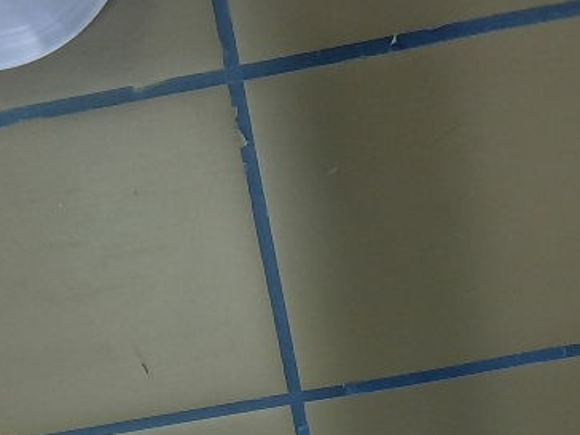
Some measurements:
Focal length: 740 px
(1) So which is further, the point at 117,85 or the point at 109,424? Reply in plain English.
Solution: The point at 109,424 lies farther out.
(2) What distance is the point at 48,387 from the camera at? Reply in plain English.
Solution: 532mm.
(3) How far does the point at 109,424 sit from the point at 48,387? Reply in plain English.
Solution: It's about 53mm.
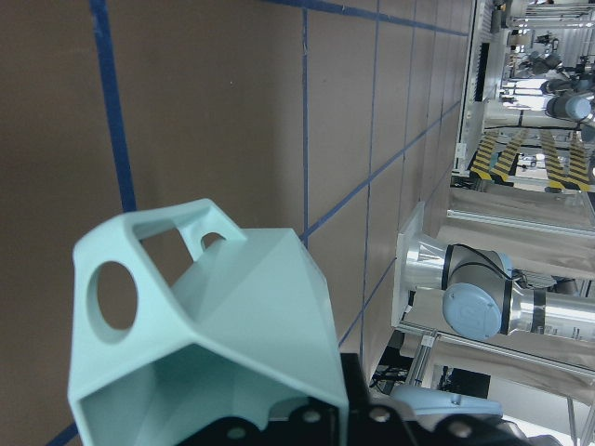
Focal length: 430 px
(4) So which is further, the point at 203,231 or the point at 423,208? Reply in plain English.
Solution: The point at 423,208 lies farther out.
(5) What distance is the point at 318,403 from the camera at? Reply in plain English.
Solution: 119mm.
(6) How far does the point at 38,135 sit from the point at 318,403? Reply in plain English.
Solution: It's about 173mm.
